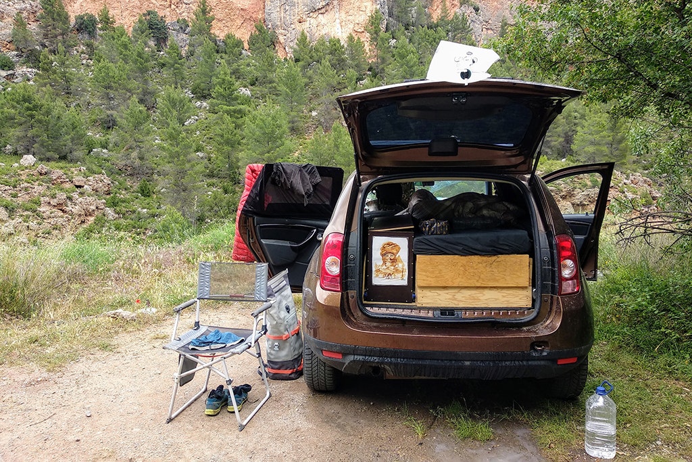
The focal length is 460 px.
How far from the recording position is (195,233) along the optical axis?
1533cm

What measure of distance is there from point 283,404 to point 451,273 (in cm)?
143

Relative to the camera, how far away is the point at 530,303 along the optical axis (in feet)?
9.34

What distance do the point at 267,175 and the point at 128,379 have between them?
6.75 ft

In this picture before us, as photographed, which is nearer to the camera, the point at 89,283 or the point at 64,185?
the point at 89,283

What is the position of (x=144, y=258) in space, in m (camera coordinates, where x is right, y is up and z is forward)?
(-3.42, -0.47, 7.89)

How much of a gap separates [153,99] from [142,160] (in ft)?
31.4

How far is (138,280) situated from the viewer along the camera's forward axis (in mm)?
6691

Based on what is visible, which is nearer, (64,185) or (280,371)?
(280,371)

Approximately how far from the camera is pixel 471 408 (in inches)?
119

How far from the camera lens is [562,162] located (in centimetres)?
2475

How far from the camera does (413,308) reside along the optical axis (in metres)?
2.87

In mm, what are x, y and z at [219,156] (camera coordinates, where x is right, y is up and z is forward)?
(-8129, 4769, 29781)

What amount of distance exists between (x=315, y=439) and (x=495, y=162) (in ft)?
6.74

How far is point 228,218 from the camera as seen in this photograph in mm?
25125

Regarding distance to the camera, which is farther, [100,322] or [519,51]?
[519,51]

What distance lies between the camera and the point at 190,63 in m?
46.5

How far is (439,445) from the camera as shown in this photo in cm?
260

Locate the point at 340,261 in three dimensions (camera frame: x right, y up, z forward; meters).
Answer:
(-0.03, -0.18, 2.78)

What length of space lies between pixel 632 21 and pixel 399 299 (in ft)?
13.1

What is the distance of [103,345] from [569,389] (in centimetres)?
396

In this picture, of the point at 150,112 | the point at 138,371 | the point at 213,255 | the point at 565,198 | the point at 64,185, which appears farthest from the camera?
the point at 150,112

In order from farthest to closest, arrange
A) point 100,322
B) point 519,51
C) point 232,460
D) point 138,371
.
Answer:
point 519,51 > point 100,322 > point 138,371 > point 232,460
